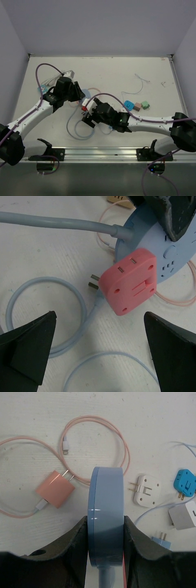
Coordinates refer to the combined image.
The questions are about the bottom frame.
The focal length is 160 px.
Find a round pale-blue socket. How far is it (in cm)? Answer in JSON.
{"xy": [105, 494], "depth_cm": 12.1}
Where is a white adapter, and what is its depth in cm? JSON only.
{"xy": [146, 490], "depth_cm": 32.9}
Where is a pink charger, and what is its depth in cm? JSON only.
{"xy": [55, 490], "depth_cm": 23.1}
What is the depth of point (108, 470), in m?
0.138
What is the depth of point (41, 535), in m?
0.250
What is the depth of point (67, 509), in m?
0.268
